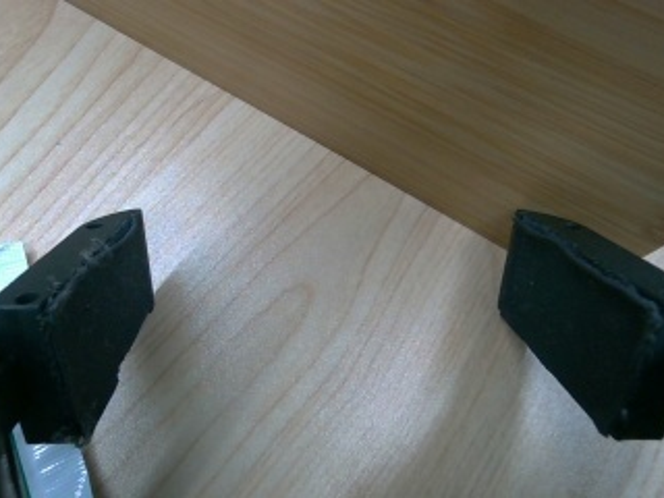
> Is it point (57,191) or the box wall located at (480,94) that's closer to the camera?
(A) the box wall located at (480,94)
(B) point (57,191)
(A) the box wall located at (480,94)
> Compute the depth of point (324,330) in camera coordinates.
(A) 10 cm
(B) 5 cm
(A) 10 cm
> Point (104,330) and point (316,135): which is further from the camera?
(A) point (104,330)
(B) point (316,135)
(B) point (316,135)
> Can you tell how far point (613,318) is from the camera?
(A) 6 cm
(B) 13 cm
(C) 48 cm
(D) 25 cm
(A) 6 cm
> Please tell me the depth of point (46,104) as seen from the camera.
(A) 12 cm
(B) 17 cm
(A) 12 cm
